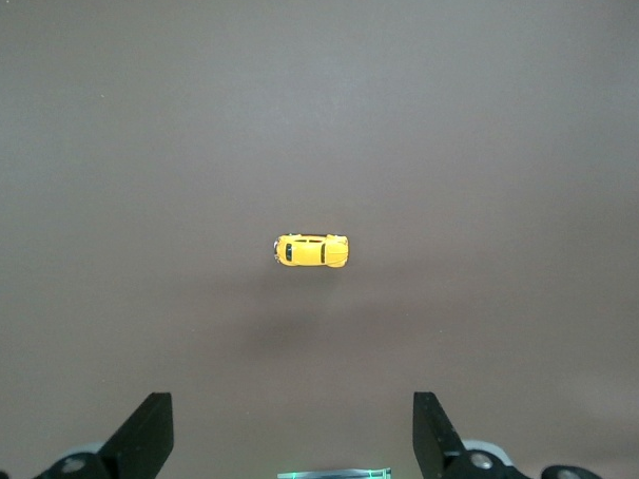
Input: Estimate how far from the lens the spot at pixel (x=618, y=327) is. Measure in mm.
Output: Around 644 millimetres.
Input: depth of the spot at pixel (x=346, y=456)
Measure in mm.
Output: The spot at pixel (x=346, y=456) sits about 686 millimetres away.
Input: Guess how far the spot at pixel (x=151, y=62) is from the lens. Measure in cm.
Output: About 57.9 centimetres.
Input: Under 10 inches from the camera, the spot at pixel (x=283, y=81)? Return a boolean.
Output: False
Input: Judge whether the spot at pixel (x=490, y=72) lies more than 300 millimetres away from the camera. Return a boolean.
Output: True
